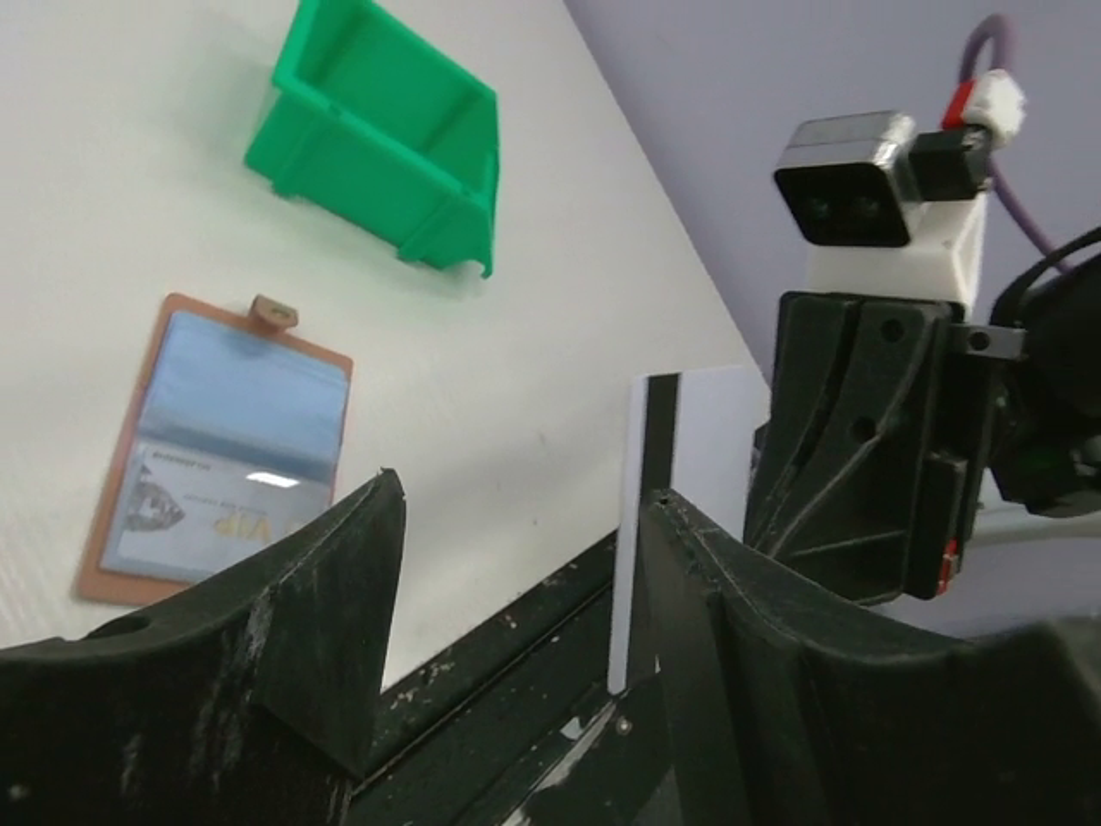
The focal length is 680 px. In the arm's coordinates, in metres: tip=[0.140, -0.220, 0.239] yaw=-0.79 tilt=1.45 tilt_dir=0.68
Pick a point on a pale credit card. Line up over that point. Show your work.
Pale credit card: pixel (196, 511)
Spot straight below the gripper: (207, 664)
Offset right in the picture ≈ -0.023 m
Offset up in the picture ≈ 0.064 m
Picture right, in the arm's axes = (cos(yaw), sin(yaw)) = (cos(-0.79), sin(-0.79)) = (0.704, -0.710)
Picture up, in the arm's axes = (-sin(yaw), cos(yaw)) = (0.710, 0.704)
Move = offset right × picture right + offset up × picture up = -0.023 × (0.704, -0.710) + 0.064 × (0.710, 0.704) = (0.029, 0.061) m
Goal = tip + move = (0.140, -0.220) + (0.029, 0.061) = (0.169, -0.159) m
Length of the move = √(0.029² + 0.061²) = 0.068 m
Lined up already (within 0.02 m)? 0.068 ≥ 0.02, so no
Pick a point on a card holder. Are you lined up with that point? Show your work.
Card holder: pixel (227, 451)
Spot straight below the gripper: (207, 664)
Offset right in the picture ≈ -0.017 m, ignoring height (the point only appears right of the landing spot because of the viewpoint)
Offset up in the picture ≈ 0.096 m
Picture right, in the arm's axes = (cos(yaw), sin(yaw)) = (cos(-0.79), sin(-0.79)) = (0.704, -0.710)
Picture up, in the arm's axes = (-sin(yaw), cos(yaw)) = (0.710, 0.704)
Move = offset right × picture right + offset up × picture up = -0.017 × (0.704, -0.710) + 0.096 × (0.710, 0.704) = (0.056, 0.080) m
Goal = tip + move = (0.140, -0.220) + (0.056, 0.080) = (0.196, -0.140) m
Length of the move = √(0.056² + 0.080²) = 0.098 m
Lined up (within 0.02 m)? 0.098 ≥ 0.02, so no
